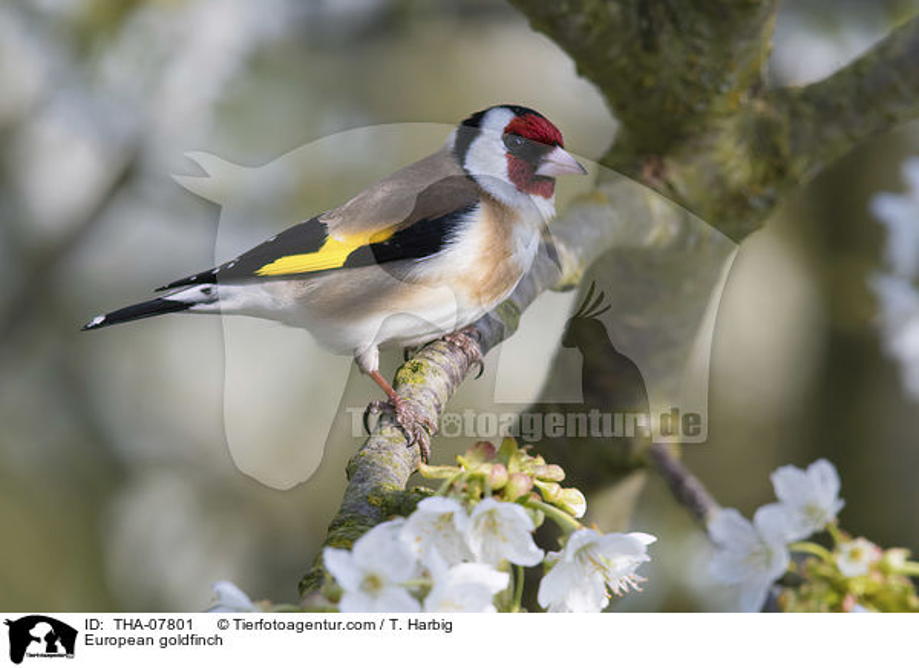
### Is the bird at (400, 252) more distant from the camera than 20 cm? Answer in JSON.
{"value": true}

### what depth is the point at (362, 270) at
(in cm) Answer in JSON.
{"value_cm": 30.9}

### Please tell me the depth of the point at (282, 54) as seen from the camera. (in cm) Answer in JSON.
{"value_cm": 42.2}

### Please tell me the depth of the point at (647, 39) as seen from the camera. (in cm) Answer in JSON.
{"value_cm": 35.4}

